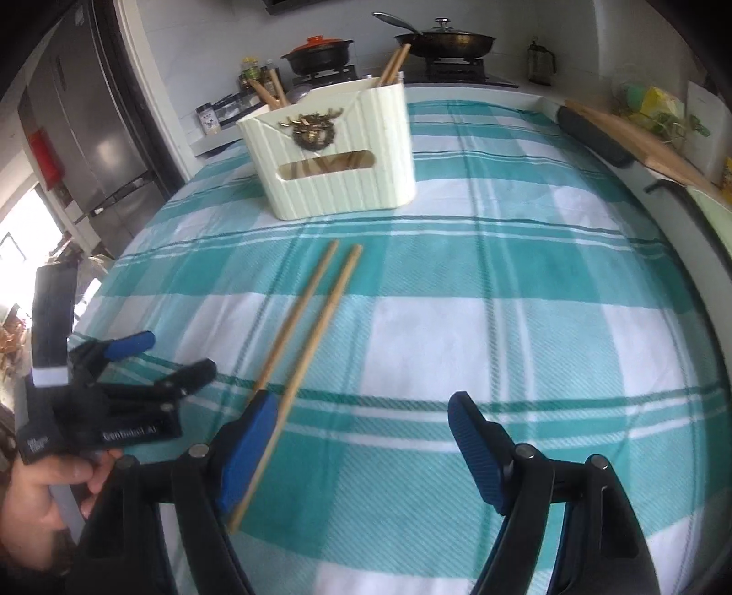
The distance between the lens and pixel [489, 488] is 6.8 centimeters.
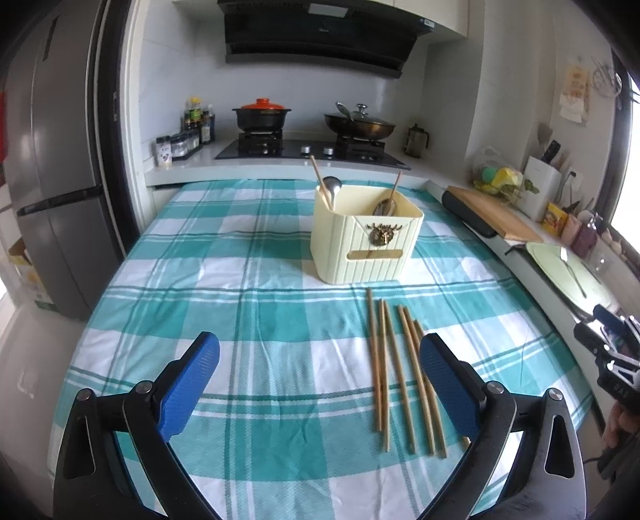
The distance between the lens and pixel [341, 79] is 101.0 centimeters.
